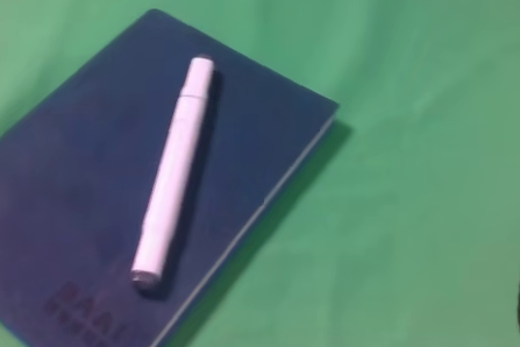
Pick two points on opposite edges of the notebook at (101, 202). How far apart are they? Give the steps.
Physical size ≈ 21.1 cm
Edges: (1, 319), (233, 50)
Size in the image = sqrt((233 - 1)^2 + (319 - 50)^2) = 355 px
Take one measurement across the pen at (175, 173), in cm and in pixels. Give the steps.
Physical size ≈ 1.7 cm
Edges: (158, 169), (188, 177)
Size in the image = sqrt((188 - 158)^2 + (177 - 169)^2) = 31 px
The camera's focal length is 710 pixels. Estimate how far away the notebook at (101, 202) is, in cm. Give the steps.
Distance from the camera = focal length * physical size / size in the image = 710 * 21.1 / 355 = 42.2 cm
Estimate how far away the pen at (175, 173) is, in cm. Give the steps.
Distance from the camera = focal length * physical size / size in the image = 710 * 1.7 / 31 = 38.9 cm
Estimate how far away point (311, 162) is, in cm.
43.6
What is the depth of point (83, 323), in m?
0.353
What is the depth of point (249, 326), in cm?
37.1
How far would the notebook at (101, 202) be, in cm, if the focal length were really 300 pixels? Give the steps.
Distance from the camera = focal length * physical size / size in the image = 300 * 21.1 / 355 = 17.8 cm
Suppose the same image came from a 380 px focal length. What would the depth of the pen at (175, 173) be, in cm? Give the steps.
Distance from the camera = focal length * physical size / size in the image = 380 * 1.7 / 31 = 20.8 cm
